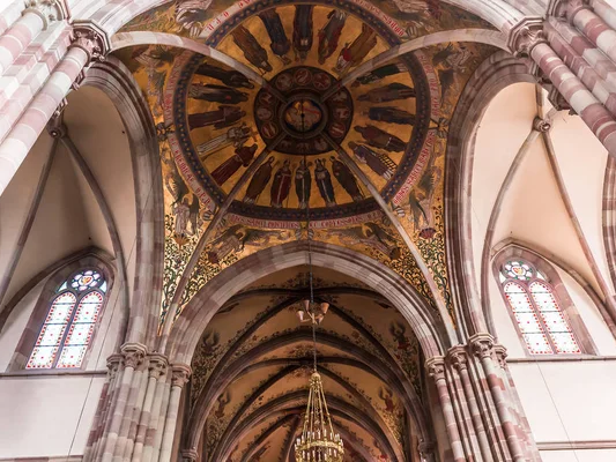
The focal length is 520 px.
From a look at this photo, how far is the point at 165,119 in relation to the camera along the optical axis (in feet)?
37.1

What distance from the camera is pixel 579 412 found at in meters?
10.8

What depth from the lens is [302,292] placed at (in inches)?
607

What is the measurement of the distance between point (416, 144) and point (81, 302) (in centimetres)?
892

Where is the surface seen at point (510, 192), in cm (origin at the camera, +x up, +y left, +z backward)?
(96, -501, -1280)

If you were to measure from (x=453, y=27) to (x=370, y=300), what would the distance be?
340 inches

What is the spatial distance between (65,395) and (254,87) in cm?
774

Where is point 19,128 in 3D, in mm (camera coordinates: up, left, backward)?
(976, 2757, -4943)

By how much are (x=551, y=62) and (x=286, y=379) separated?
52.0 ft

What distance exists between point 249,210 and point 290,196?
1167 mm

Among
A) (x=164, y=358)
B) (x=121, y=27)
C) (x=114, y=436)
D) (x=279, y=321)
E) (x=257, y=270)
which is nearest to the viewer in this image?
(x=121, y=27)

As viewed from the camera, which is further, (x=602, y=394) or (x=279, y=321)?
(x=279, y=321)

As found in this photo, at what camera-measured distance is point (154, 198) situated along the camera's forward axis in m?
11.8

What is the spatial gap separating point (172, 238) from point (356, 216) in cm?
462

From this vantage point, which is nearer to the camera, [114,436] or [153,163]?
[114,436]

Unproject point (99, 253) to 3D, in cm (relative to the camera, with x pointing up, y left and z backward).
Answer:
(-58, 537, -1337)

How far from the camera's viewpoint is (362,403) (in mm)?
19087

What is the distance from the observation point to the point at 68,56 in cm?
588

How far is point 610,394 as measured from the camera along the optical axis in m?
11.0

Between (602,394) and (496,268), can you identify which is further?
(496,268)

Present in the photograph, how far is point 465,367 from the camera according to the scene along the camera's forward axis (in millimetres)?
10692

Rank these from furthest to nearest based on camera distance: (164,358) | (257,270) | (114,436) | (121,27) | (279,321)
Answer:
(279,321), (257,270), (164,358), (114,436), (121,27)

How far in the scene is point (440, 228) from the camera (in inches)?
492
